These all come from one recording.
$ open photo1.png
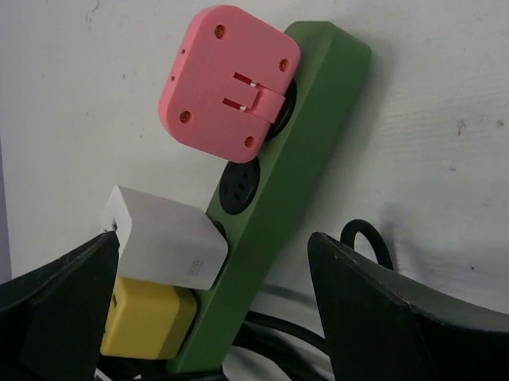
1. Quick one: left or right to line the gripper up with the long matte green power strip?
right
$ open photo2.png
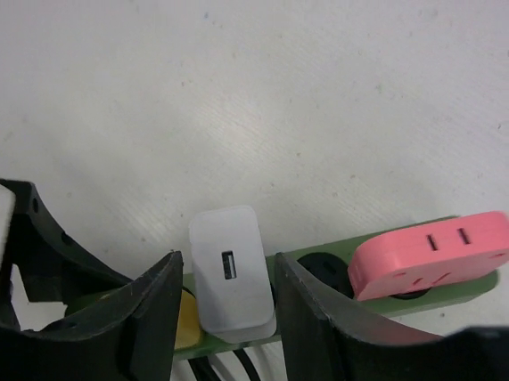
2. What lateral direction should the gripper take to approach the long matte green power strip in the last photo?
right
